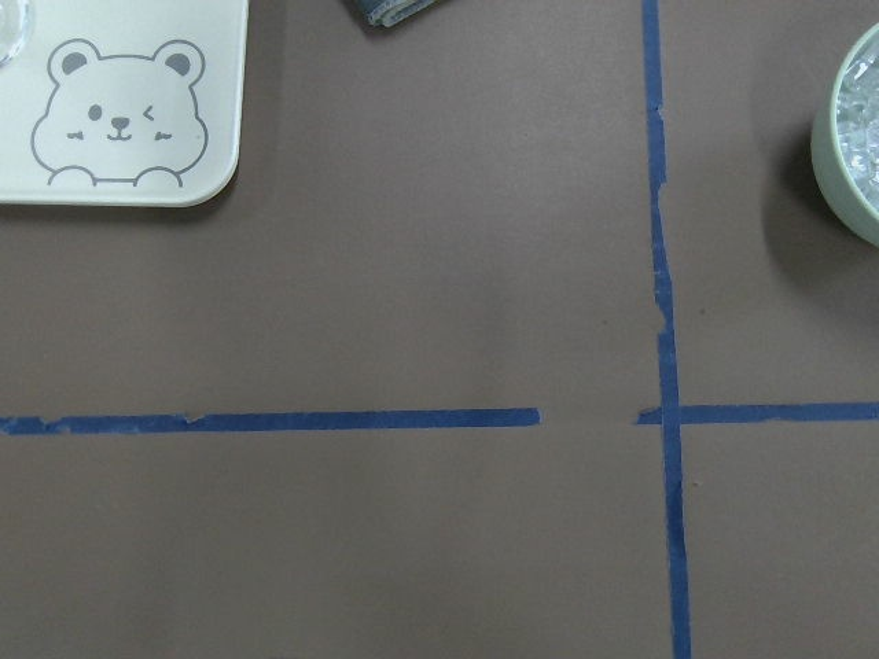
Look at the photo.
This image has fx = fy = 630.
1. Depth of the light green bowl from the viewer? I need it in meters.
0.320 meters
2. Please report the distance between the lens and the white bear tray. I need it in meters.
0.371 meters
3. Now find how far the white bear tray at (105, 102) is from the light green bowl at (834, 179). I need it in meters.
0.403 meters
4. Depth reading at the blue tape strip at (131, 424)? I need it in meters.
0.350 meters
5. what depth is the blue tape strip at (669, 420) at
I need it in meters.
0.349 meters
